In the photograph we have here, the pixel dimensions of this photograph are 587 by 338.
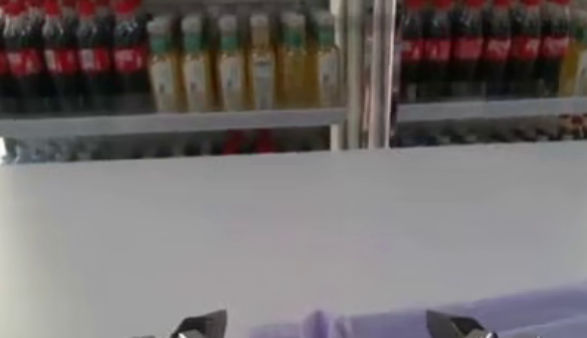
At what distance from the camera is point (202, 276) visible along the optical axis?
0.346m

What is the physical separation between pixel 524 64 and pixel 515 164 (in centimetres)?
70.1

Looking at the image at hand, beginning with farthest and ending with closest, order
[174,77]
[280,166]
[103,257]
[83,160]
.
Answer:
[83,160]
[174,77]
[280,166]
[103,257]

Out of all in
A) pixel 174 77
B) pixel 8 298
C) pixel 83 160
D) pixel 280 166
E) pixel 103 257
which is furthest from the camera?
pixel 83 160

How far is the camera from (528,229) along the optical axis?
0.405 m

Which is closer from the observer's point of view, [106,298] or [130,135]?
[106,298]

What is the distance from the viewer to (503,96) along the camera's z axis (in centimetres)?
115.7

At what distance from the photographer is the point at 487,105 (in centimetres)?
113.4

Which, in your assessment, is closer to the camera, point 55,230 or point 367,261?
point 367,261

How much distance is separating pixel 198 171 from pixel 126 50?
0.607 m

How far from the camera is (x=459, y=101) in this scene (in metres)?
1.133

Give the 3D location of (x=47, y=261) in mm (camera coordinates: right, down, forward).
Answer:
(-187, 71, 366)

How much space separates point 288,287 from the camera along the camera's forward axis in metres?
0.332

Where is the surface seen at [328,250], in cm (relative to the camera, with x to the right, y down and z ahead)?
(2.7, 6.4, 37.9)

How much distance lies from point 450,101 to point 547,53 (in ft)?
0.824

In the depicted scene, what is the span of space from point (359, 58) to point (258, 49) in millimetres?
216

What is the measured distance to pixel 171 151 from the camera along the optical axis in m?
1.311

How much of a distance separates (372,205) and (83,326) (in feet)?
0.875

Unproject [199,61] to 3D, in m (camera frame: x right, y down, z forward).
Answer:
(-0.200, -0.228, 1.058)

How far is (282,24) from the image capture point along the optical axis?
1089 mm

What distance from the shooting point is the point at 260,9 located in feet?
3.991

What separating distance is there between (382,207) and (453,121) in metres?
1.043

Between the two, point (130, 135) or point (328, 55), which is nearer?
point (328, 55)
